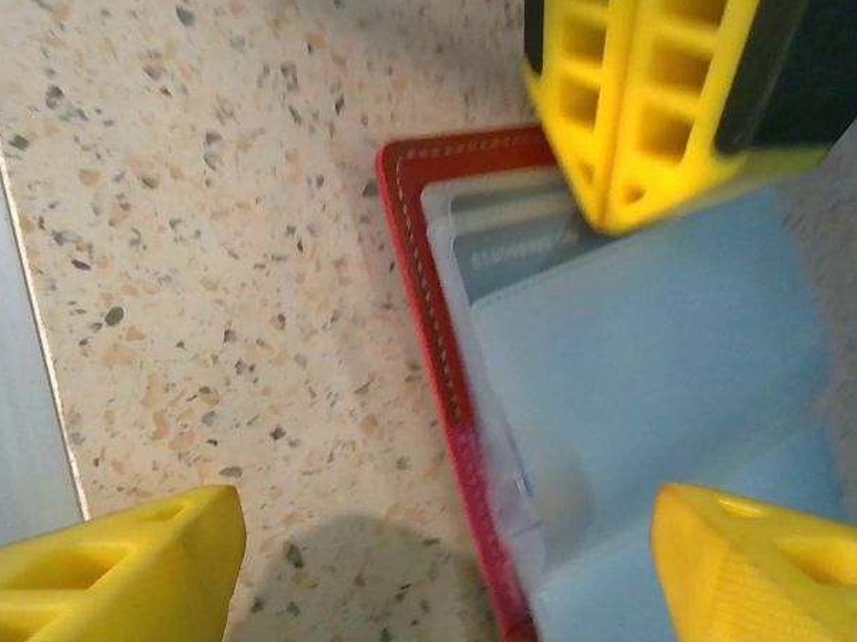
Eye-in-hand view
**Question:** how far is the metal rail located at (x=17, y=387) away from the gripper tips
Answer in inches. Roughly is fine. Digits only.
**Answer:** 3

